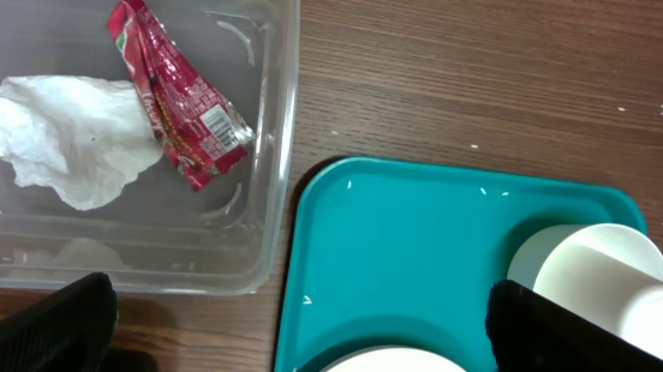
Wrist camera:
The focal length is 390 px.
> How far should the hand move laterally to line up with the cup @ (591, 265)?
Options: 8.3 inches to the right | 8.3 inches to the left
8.3 inches to the right
> Is the target, the red-and-white crinkled wrapper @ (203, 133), left or right of where the fingers are?
Options: right | left
left
> What's the depth to the red-and-white crinkled wrapper?
Options: 11.0 inches | 5.3 inches
11.0 inches
> tcp to the cup @ (591, 265) along the approach axis, how far
Options: 5.8 inches | 8.5 inches
5.8 inches
